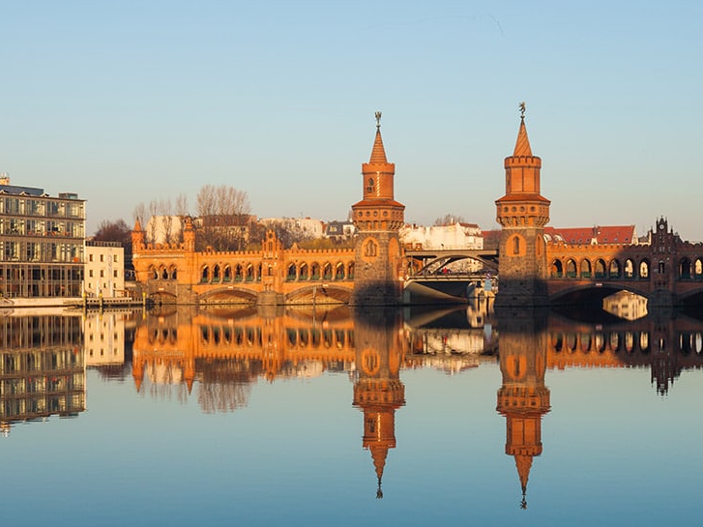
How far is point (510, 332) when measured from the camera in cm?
7485

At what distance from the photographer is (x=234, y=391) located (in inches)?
1471

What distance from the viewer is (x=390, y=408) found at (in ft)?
106

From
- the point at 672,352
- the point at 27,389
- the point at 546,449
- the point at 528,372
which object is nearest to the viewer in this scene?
the point at 546,449

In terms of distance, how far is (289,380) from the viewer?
4129cm

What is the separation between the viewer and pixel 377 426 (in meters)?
28.3

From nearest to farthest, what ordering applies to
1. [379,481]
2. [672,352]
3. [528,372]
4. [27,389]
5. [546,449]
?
[379,481], [546,449], [27,389], [528,372], [672,352]

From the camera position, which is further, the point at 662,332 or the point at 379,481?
the point at 662,332

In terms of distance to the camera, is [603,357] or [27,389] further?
[603,357]

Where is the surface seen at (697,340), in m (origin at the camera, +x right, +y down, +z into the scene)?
(19.01, 4.25, 64.46)

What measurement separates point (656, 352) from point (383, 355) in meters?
12.9

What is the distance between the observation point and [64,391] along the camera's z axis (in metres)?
36.5

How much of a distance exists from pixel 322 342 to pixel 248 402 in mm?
29256

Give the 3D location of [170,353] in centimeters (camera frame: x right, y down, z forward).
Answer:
(-852, 423, 5479)

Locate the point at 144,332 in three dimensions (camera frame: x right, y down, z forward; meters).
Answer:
(-13.34, 4.42, 74.95)

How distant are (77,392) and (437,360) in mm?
18914

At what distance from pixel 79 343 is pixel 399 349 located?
16.5m

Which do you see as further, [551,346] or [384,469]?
[551,346]

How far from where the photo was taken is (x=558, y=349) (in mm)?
55841

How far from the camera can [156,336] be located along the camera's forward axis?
70481mm

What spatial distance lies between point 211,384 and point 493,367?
12.4 meters

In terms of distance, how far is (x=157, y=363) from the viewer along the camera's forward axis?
4824cm

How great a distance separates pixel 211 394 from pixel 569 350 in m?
24.2
